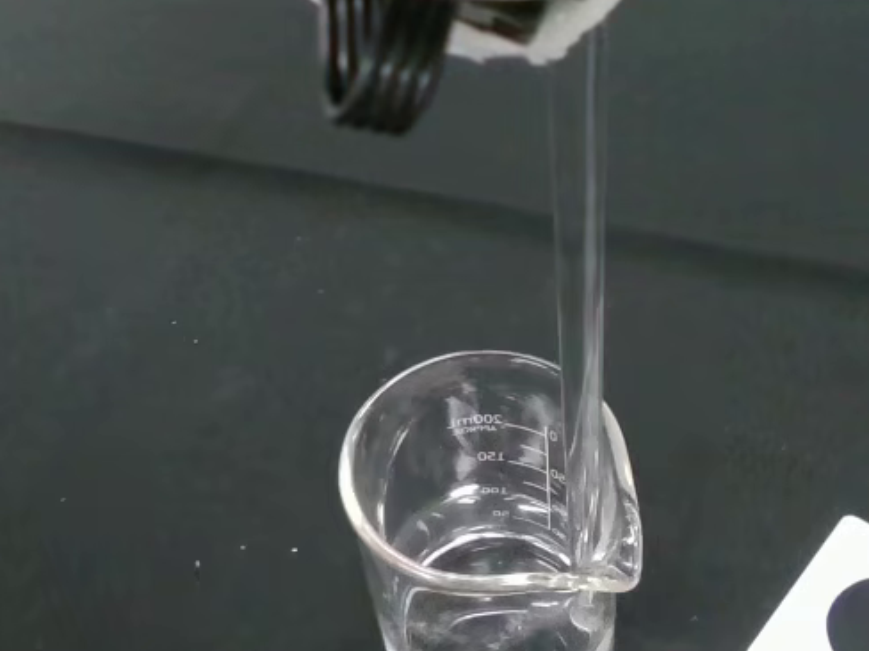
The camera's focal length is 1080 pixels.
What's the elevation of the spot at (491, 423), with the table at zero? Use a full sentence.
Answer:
Measured up from the table, the spot at (491, 423) is at 2.8 inches.
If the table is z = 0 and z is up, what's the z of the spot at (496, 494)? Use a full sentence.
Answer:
Relative to the table, the height of the spot at (496, 494) is 1.6 inches.
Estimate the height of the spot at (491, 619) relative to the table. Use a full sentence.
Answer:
The spot at (491, 619) is 2.9 inches above the table.
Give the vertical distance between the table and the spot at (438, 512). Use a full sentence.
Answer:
The spot at (438, 512) is 1.5 inches above the table.
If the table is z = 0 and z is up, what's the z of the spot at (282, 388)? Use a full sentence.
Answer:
Measured up from the table, the spot at (282, 388) is at 0.0 inches.
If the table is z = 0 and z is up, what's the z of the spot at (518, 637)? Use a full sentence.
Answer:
Relative to the table, the height of the spot at (518, 637) is 2.5 inches.
